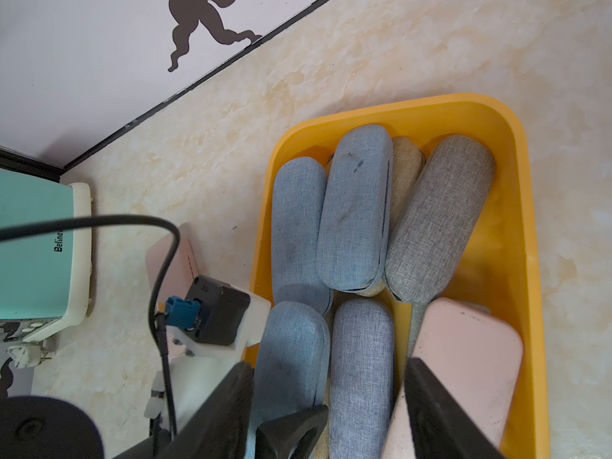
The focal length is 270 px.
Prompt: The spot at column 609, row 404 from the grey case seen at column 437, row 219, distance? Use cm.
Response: 19.1

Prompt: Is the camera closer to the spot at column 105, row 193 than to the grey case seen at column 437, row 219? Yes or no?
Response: no

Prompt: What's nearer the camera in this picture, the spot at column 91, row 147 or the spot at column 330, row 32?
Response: spot at column 330, row 32

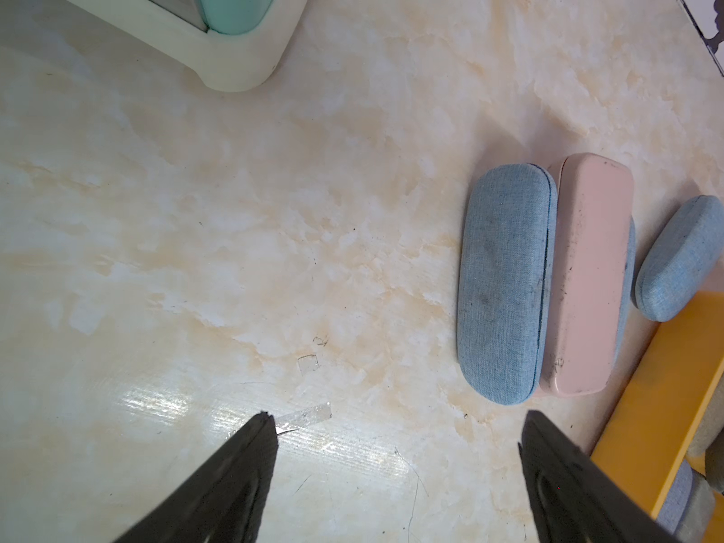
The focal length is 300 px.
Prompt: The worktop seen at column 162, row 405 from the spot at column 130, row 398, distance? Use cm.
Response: 1.5

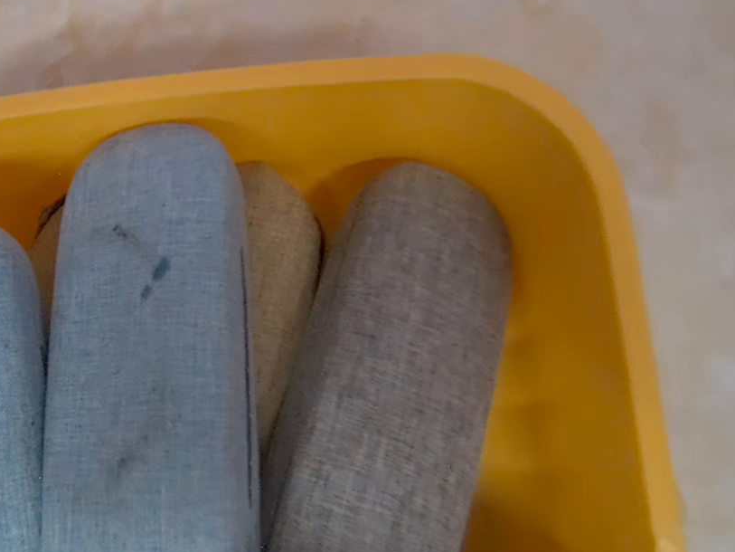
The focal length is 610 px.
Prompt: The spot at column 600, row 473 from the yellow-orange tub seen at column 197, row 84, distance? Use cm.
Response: 17.0

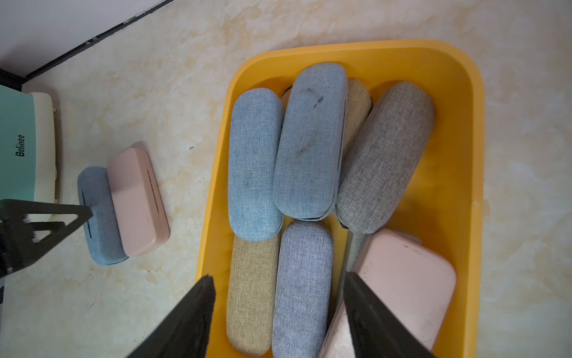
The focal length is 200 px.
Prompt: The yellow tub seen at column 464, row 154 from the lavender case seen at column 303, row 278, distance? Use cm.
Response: 18.8

